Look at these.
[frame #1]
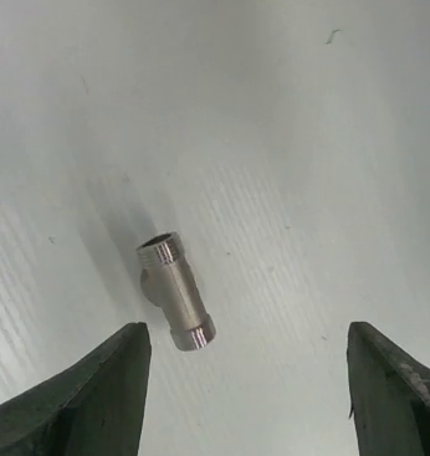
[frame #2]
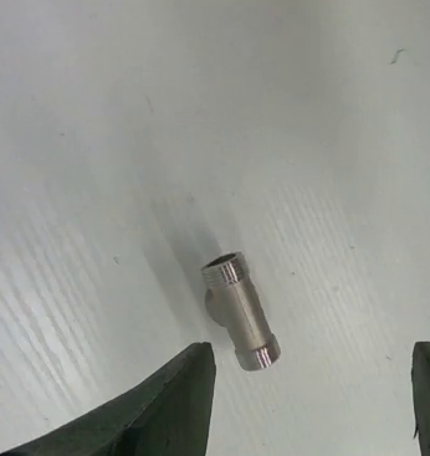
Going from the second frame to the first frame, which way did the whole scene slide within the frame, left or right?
left
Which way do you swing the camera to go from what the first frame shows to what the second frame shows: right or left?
left
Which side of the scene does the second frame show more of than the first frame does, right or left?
left
